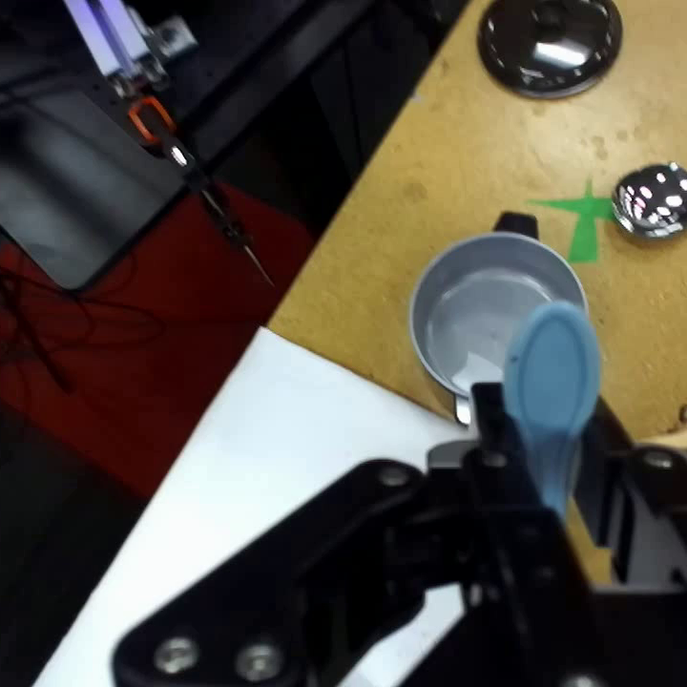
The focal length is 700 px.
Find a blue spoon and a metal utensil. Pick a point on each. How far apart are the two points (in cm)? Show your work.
Blue spoon: pixel (551, 373), depth ~ 15.6 cm
Metal utensil: pixel (656, 194), depth ~ 52.9 cm
Difference in the image plane ~ 19.5 cm
Depth difference = 52.9 - 15.6 = 37.3 cm
Total distance = sqrt(difference in the image plane**2 + depth difference**2) = sqrt(19.5**2 + 37.3**2) = 42.1 cm
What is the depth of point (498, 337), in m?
0.54
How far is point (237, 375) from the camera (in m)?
0.56
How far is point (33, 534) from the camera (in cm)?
124.4
